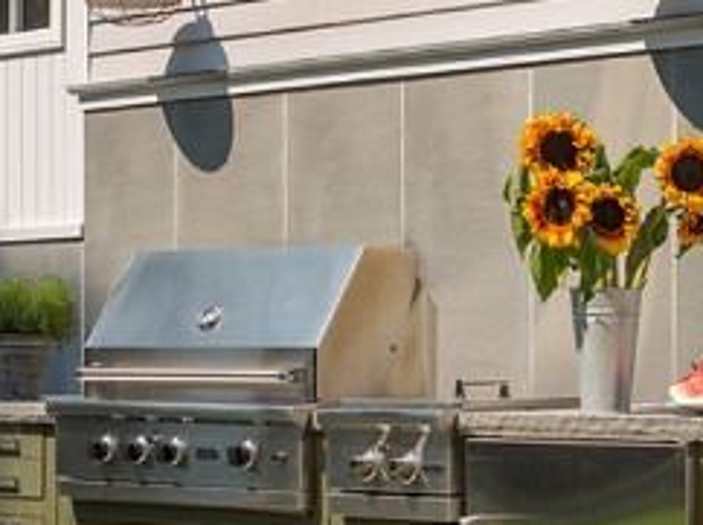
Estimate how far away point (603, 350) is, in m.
4.961
